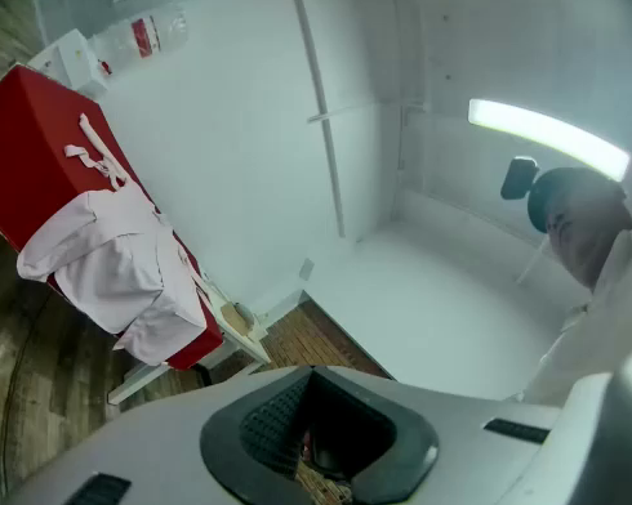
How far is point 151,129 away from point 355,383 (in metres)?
1.390

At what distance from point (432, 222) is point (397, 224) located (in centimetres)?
45.5

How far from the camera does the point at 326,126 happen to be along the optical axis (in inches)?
57.48

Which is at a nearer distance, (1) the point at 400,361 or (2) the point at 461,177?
(1) the point at 400,361

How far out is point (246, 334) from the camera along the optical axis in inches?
45.56

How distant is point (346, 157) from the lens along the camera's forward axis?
1.702 m

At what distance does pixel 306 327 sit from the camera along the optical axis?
5.991 feet

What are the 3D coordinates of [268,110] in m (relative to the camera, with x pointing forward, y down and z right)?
(1.166, -0.975, -0.309)

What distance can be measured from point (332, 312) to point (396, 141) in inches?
78.04

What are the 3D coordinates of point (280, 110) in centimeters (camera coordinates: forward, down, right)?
(121.1, -100.3, -23.8)

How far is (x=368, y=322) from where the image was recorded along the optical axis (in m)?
1.610

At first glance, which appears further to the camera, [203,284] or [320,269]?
[320,269]

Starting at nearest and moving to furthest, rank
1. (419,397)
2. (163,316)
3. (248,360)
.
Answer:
(419,397) → (163,316) → (248,360)

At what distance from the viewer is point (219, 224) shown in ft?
4.357

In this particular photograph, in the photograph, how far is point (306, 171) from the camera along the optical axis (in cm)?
158.7

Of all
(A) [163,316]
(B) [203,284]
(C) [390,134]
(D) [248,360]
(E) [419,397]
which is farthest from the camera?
(C) [390,134]

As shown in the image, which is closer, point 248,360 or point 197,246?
point 197,246

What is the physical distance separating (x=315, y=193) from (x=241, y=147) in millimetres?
767

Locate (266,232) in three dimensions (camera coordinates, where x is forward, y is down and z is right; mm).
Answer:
(1619, -173, -417)

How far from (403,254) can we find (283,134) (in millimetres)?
1703

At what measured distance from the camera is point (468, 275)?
1.757 metres

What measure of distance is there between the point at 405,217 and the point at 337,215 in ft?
3.625

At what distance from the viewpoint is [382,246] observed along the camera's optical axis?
88.92 inches
